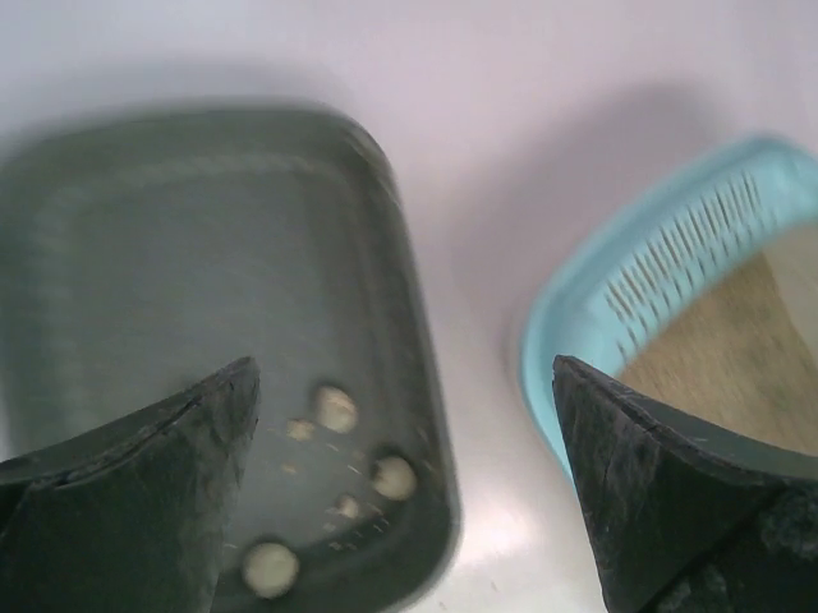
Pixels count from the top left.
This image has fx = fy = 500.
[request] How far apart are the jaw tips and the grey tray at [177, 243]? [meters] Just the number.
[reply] 0.281
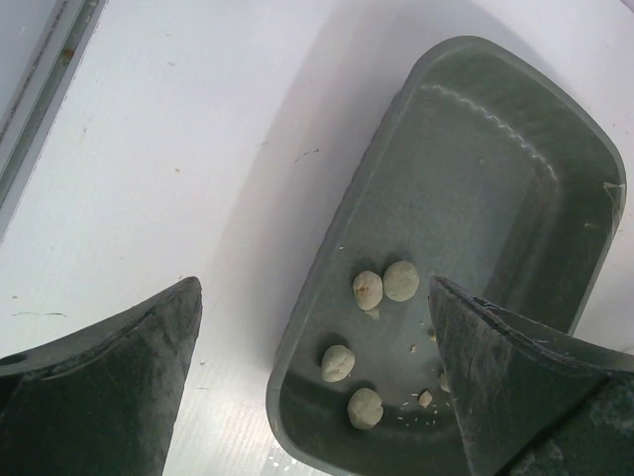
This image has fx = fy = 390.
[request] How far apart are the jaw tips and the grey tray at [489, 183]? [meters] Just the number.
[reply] 0.294
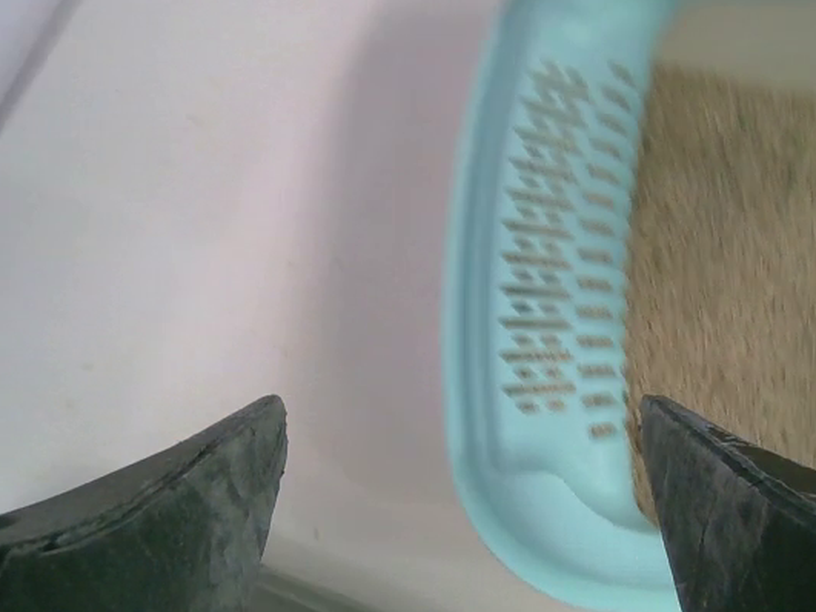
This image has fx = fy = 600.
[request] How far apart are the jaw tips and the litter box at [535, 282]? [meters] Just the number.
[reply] 0.125
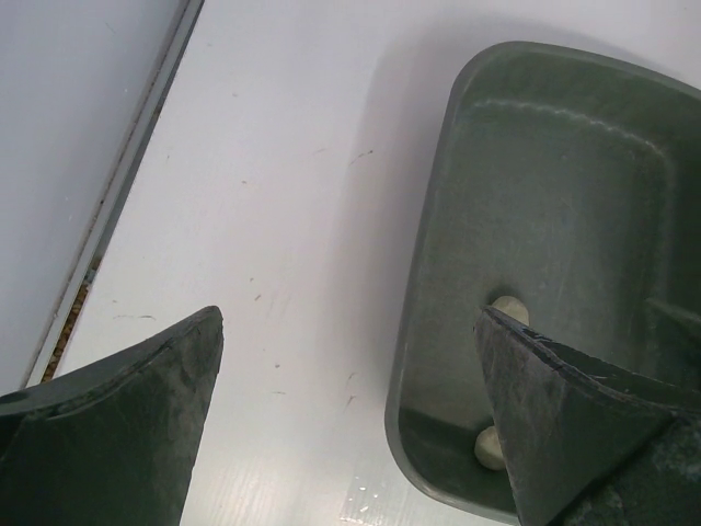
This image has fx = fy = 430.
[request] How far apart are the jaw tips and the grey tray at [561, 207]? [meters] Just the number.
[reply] 0.307
